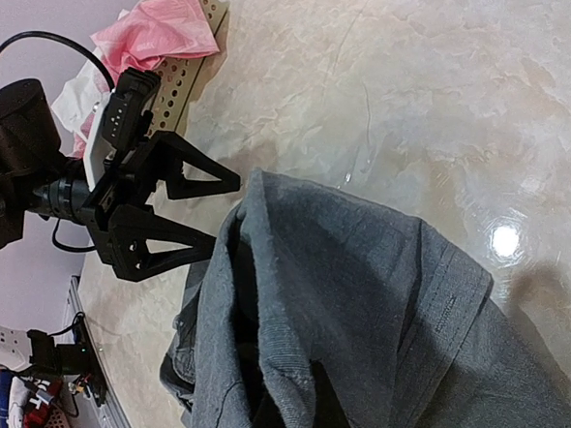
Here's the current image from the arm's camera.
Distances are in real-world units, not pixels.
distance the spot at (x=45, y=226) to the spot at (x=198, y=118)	46.2 cm
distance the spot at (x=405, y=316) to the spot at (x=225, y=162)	23.6 cm
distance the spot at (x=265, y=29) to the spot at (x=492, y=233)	31.6 cm
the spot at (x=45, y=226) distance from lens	57.1 cm
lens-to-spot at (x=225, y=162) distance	33.5 cm
